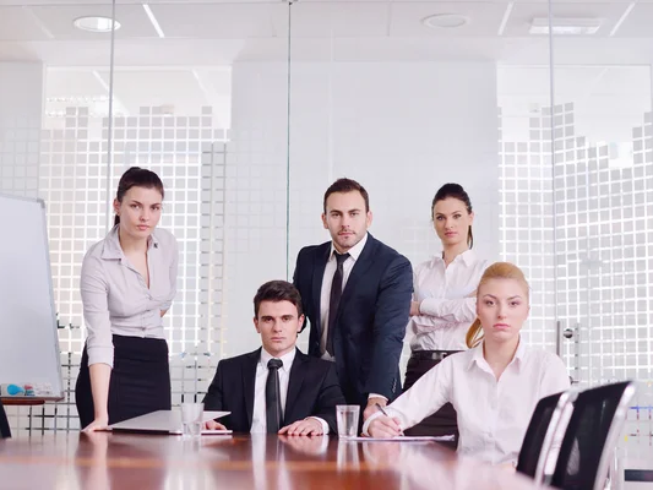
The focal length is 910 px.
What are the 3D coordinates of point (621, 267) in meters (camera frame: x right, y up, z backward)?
(1.62, -0.12, -5.04)

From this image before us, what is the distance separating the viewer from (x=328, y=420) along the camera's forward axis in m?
2.66

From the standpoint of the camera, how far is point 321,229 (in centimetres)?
498

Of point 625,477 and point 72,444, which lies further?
point 625,477

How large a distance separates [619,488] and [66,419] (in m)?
3.02

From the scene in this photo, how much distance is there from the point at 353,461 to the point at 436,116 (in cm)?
358

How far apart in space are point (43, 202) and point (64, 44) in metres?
1.38

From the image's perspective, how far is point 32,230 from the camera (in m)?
4.14

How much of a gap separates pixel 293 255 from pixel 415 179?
0.79m

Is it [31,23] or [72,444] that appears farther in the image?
[31,23]

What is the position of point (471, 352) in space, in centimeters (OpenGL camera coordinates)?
(41, -30, -259)

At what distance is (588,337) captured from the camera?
497cm

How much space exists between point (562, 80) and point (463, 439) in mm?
3116

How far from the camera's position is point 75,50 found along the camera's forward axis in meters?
5.21

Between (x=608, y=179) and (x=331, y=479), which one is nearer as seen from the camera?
(x=331, y=479)

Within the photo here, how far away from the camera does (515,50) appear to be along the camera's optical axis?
5.14 metres

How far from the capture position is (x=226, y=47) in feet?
16.9

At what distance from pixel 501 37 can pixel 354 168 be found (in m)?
1.11

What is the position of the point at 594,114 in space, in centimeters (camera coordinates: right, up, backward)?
(149, 72, -508)

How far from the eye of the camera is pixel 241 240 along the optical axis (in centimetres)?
500

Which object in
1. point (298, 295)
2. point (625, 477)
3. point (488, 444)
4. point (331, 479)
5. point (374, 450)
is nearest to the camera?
point (331, 479)

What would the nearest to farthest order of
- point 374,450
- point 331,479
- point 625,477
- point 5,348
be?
point 331,479 < point 374,450 < point 5,348 < point 625,477

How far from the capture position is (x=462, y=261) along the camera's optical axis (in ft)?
12.8
